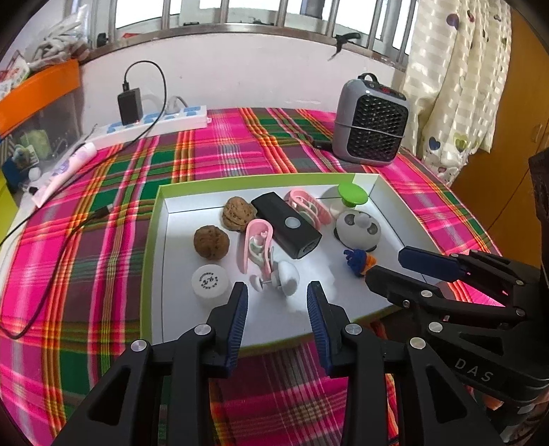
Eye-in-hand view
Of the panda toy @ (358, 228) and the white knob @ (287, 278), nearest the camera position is the white knob.
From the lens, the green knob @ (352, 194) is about 0.20 meters away.
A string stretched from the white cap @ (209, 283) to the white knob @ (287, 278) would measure 0.05 meters.
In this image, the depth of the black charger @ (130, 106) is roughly 0.29 meters.
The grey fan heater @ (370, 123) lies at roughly 0.26 meters from the camera.
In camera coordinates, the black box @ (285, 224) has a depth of 0.17 meters.
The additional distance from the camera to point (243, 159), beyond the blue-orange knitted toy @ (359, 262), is 0.12 meters.
